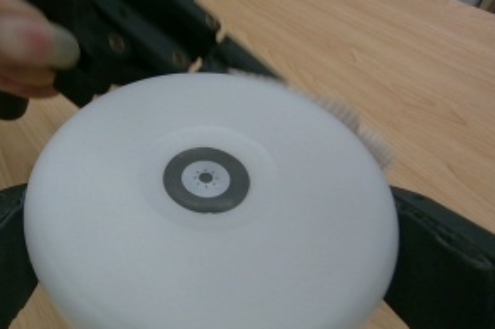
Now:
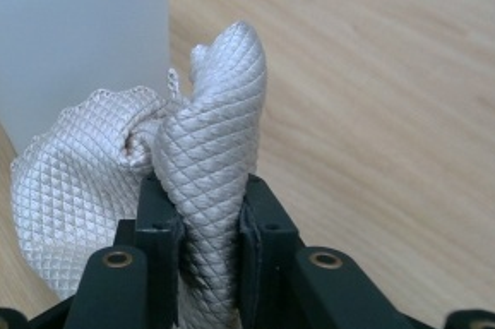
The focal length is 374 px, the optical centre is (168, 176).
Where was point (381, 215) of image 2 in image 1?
out of view
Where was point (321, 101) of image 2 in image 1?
hidden
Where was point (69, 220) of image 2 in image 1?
out of view
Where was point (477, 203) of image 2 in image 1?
out of view
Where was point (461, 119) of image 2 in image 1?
out of view
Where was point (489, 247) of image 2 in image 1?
out of view
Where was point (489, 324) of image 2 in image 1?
on the gripper
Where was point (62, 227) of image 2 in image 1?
out of view
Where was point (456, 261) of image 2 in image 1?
out of view
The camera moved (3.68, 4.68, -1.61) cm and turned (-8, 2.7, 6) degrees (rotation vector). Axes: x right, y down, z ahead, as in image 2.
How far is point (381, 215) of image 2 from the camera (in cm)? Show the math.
Match in image 1: out of view, so can't triangulate
Depth ≈ 18.4 cm
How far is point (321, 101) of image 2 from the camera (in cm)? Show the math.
Match in image 1: hidden, so can't triangulate
Depth ≈ 22.7 cm
